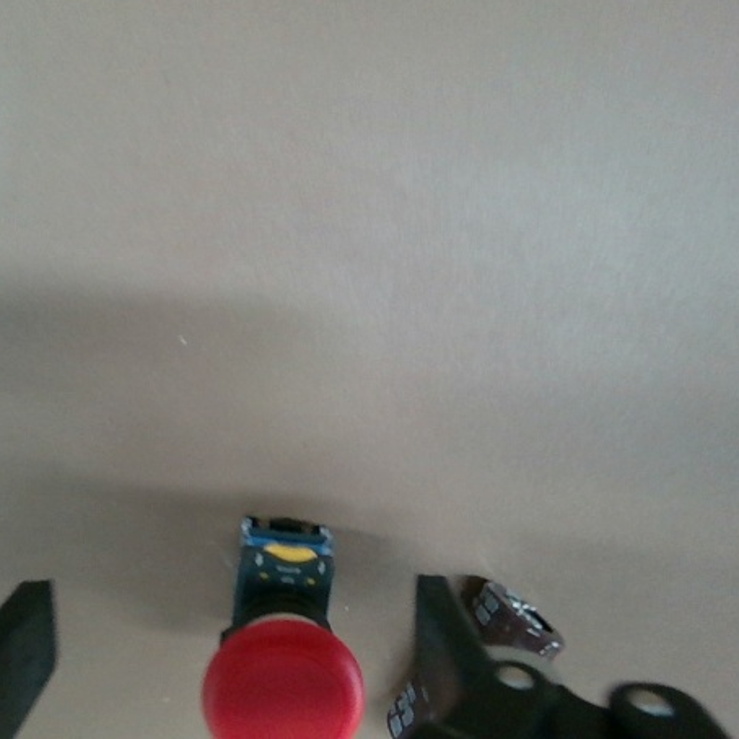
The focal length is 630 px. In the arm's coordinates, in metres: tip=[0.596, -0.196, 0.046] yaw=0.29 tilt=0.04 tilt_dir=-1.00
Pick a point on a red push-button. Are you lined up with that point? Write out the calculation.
Red push-button: at (282, 687)
Spot straight below the gripper: (237, 593)
Offset right in the image ≈ 0.011 m
Offset up in the image ≈ -0.012 m
Image right, in the arm's axes = (cos(yaw), sin(yaw)) = (cos(0.29), sin(0.29)) = (0.958, 0.286)
Image up, in the arm's axes = (-sin(yaw), cos(yaw)) = (-0.286, 0.958)
Move = offset right × image right + offset up × image up = 0.011 × (0.958, 0.286) + (-0.012) × (-0.286, 0.958) = (0.014, -0.008) m
New position = tip + move = (0.596, -0.196) + (0.014, -0.008) = (0.610, -0.204) m
Distance to move = √(0.014² + (-0.008)²) = 0.016 m
Lined up (within 0.02 m)? 0.016 < 0.02, so yes
